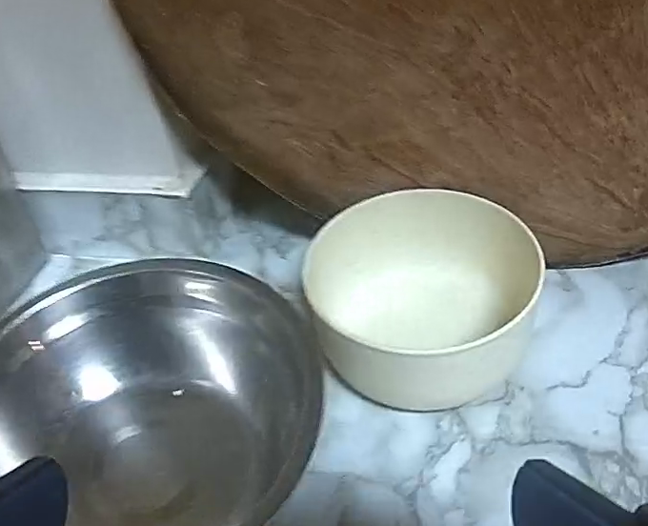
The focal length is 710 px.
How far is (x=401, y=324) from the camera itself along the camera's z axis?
38.4cm

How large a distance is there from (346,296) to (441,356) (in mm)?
93

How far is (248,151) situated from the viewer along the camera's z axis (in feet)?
1.235

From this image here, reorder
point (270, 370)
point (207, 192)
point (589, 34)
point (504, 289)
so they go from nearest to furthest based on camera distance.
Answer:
point (589, 34)
point (270, 370)
point (504, 289)
point (207, 192)

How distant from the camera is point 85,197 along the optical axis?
438mm

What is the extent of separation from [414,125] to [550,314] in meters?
0.129

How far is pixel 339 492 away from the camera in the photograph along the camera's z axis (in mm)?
314

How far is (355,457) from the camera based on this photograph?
0.327 metres

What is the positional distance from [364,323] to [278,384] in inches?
3.06

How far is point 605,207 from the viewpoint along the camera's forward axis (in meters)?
0.361

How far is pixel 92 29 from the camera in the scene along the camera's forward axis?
1.179ft

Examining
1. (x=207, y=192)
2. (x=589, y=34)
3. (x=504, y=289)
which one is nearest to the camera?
(x=589, y=34)

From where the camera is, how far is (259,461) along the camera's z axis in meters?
0.321

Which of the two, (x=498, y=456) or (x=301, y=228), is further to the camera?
(x=301, y=228)

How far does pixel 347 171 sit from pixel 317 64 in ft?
0.213

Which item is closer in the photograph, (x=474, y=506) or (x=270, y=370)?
(x=474, y=506)

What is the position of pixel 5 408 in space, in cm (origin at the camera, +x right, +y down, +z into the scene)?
(-16.4, 7.4, 33.4)

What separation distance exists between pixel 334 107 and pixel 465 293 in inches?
4.92

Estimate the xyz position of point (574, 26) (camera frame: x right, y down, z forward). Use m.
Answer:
(0.113, -0.107, 0.293)

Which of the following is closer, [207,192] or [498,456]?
[498,456]

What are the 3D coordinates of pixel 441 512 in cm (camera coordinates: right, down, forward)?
(5.3, 11.0, 29.9)

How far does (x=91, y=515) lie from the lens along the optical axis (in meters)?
0.317

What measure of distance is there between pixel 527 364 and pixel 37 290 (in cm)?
31.8
